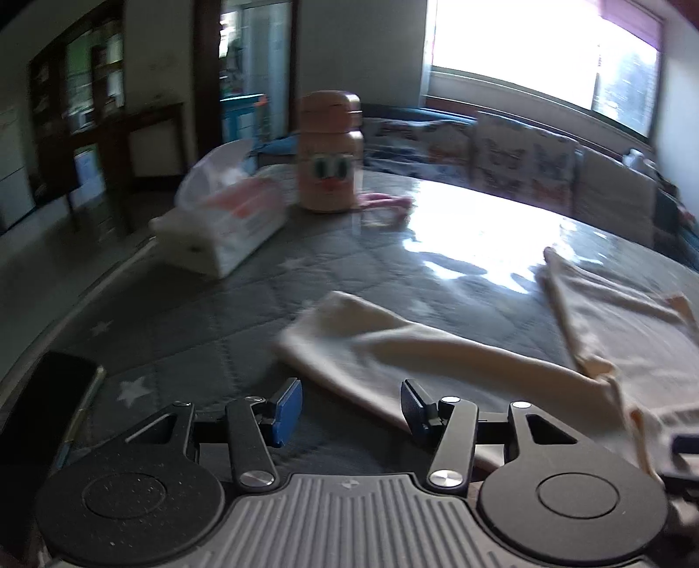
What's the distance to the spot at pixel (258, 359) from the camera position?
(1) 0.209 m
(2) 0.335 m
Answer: 1
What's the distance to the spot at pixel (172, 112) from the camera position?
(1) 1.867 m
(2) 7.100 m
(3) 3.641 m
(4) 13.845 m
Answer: 1
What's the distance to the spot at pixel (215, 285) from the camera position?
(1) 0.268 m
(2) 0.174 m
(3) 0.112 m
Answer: 1
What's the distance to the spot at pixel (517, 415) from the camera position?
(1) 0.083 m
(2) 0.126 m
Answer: 1
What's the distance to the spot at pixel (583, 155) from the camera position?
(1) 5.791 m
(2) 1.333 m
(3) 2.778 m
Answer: 2
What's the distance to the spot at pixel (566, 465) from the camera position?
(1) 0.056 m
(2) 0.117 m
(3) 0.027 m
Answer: 1
